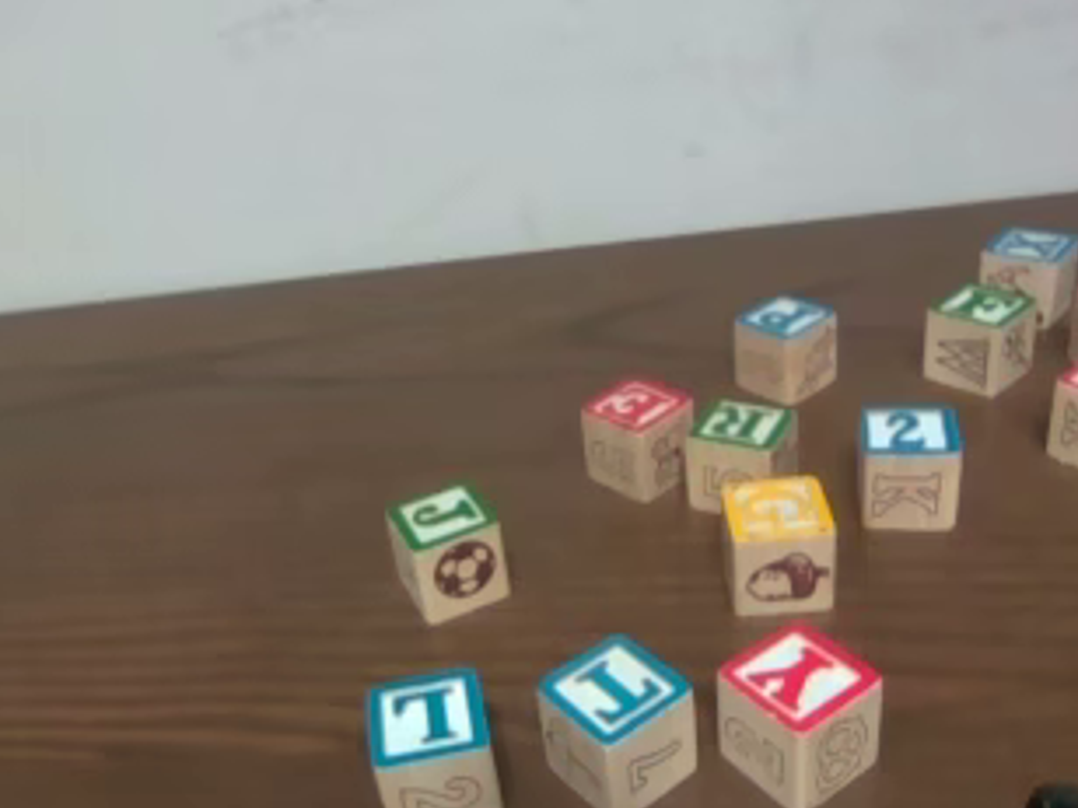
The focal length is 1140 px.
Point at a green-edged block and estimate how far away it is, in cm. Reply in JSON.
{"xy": [446, 515], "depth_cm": 37.0}
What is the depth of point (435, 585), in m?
0.36
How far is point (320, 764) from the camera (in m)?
0.33
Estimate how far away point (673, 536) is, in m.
0.39
